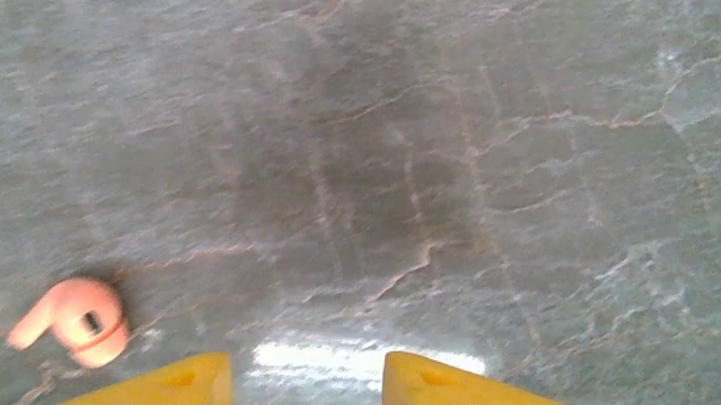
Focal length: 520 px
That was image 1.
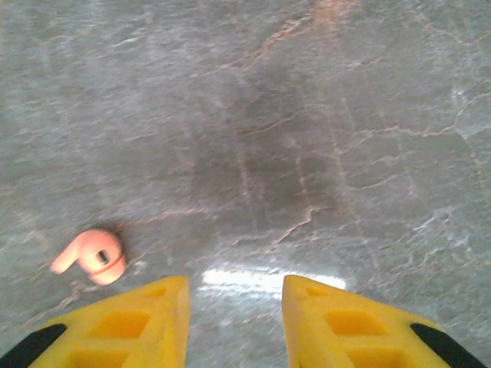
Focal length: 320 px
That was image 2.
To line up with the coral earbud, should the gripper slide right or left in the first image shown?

left

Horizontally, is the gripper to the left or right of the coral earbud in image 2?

right

